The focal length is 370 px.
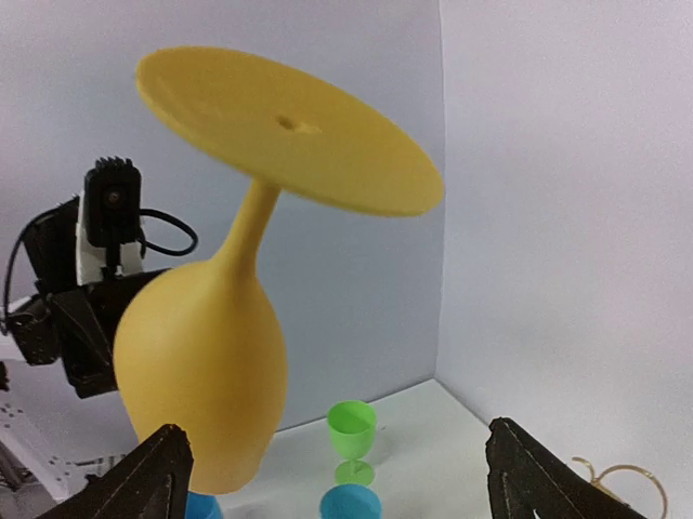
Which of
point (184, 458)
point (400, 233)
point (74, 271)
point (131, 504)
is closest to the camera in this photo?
point (131, 504)

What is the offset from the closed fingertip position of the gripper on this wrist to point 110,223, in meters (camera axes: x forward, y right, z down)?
(0.110, -0.143, -0.075)

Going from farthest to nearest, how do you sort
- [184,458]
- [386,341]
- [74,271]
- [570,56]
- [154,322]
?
[386,341], [570,56], [74,271], [154,322], [184,458]

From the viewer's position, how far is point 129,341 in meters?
0.14

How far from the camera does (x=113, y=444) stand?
2.038 feet

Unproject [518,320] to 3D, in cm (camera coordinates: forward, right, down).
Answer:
(63.1, 33.2, 11.2)

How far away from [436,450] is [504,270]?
1.262 ft

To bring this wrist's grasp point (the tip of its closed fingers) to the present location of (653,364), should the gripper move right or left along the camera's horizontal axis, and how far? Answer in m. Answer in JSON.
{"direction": "right", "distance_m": 0.444}

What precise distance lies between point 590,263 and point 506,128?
0.27 m

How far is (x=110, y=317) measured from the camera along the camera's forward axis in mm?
204

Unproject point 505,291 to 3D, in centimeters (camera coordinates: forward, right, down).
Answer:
(65.2, 31.2, 5.9)

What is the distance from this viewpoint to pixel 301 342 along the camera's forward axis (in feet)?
2.36

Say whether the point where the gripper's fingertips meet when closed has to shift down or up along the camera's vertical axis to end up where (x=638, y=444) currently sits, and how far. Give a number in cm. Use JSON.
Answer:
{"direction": "down", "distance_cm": 23.6}

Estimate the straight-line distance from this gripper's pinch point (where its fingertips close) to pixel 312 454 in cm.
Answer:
69.3

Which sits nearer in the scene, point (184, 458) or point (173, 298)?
point (184, 458)

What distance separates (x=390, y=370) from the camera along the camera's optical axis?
0.85 metres

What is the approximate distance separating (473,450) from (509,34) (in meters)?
0.79

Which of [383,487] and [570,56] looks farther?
[383,487]

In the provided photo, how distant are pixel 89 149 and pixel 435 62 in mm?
646

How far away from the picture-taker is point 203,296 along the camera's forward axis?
0.441ft

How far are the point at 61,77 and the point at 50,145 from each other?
0.354ft

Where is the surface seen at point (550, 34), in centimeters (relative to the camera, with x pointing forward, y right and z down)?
(43.0, 32.1, -34.4)

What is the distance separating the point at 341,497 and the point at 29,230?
0.49 m

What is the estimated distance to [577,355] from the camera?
1.679 ft

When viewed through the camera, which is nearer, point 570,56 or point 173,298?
point 173,298

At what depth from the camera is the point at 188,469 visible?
92 mm

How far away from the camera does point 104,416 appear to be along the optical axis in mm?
598
